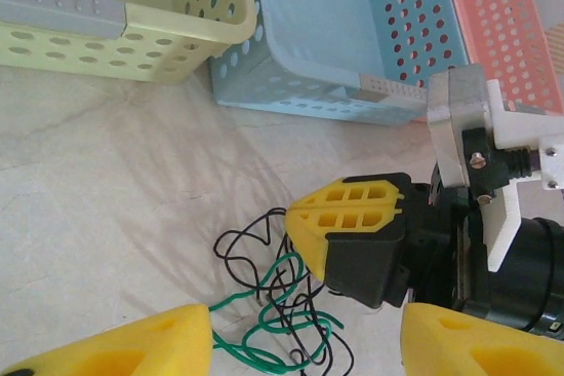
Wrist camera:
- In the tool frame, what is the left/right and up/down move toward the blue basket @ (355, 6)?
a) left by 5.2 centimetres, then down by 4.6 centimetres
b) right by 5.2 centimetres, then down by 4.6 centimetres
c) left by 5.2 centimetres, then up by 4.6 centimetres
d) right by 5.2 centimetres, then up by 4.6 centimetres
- d
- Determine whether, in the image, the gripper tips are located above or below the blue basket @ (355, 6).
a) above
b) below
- b
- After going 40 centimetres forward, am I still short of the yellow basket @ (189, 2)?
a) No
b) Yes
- a
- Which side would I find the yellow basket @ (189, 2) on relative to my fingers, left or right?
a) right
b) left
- b
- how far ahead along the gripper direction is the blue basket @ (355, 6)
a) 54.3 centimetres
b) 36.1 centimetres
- b
